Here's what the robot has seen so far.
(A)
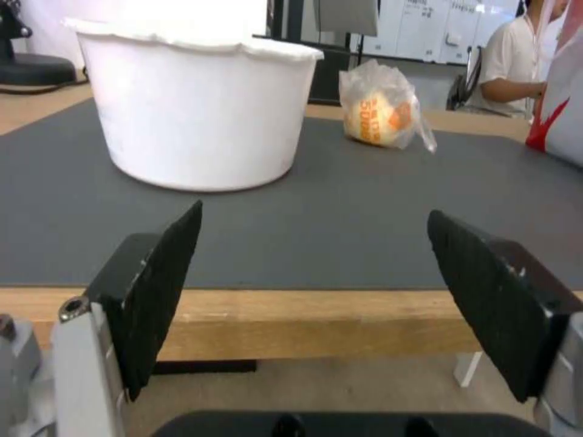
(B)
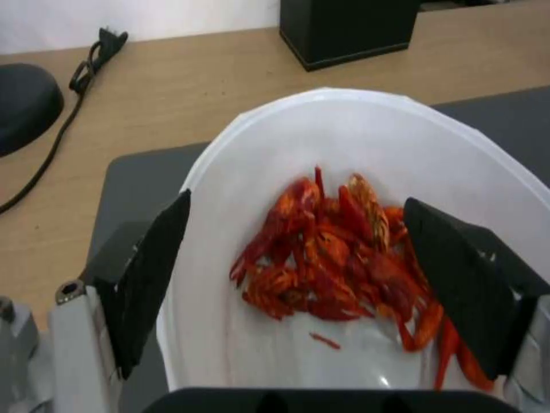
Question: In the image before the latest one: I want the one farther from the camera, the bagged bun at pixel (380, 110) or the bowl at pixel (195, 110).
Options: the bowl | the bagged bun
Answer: the bagged bun

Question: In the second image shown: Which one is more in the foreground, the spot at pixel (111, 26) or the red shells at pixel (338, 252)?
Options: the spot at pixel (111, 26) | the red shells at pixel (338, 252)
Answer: the red shells at pixel (338, 252)

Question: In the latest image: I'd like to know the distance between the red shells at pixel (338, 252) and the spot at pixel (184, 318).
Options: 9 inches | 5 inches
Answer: 5 inches

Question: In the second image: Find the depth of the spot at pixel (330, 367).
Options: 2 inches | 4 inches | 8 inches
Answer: 8 inches

